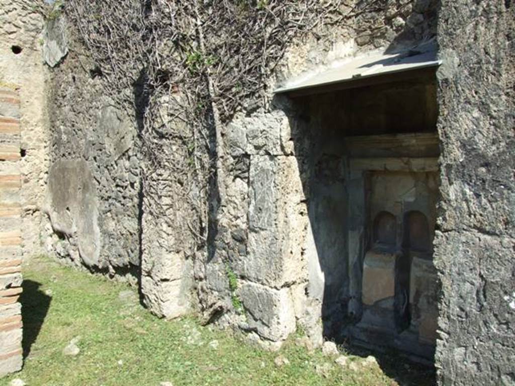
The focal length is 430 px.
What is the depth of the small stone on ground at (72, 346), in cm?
417.2
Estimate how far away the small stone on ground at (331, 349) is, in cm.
391.2
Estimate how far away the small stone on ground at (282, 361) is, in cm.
375.4
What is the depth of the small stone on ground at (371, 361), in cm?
362.9
